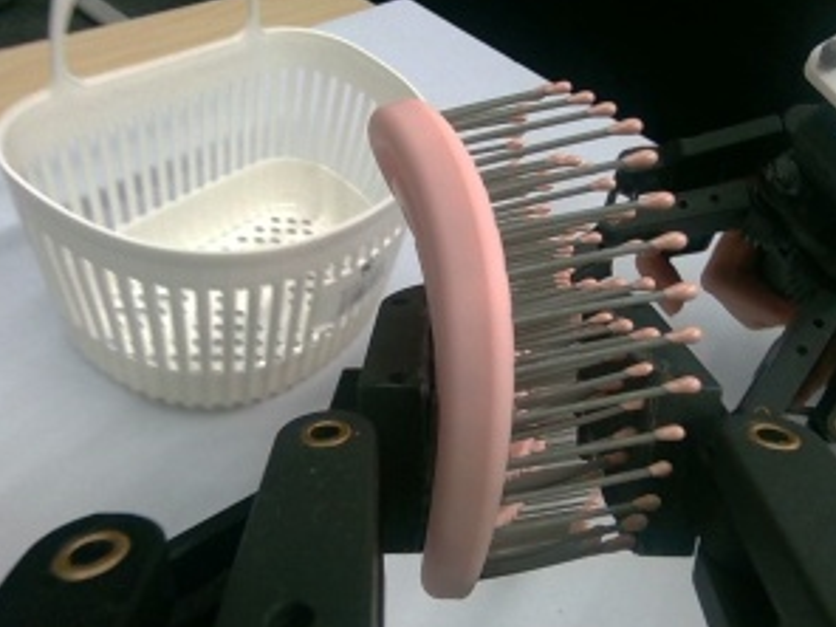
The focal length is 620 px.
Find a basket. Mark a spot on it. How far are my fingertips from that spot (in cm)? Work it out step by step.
Where the fingertips would meet: at (510, 337), depth ≈ 11.4 cm
Basket: at (210, 216), depth ≈ 30.6 cm
Ahead = object depth - fingertip depth = 30.6 - 11.4 = 19.2 cm
Right of the fingertips ≈ -13.3 cm
Down from the fingertips ≈ -4.8 cm
Straight-line distance = √(ahead² + right² + down²) = √(19.2² + (-13.3)² + (-4.8)²) = 23.8 cm
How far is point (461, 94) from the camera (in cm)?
48.9
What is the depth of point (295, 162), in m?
0.331
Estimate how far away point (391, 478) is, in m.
0.079
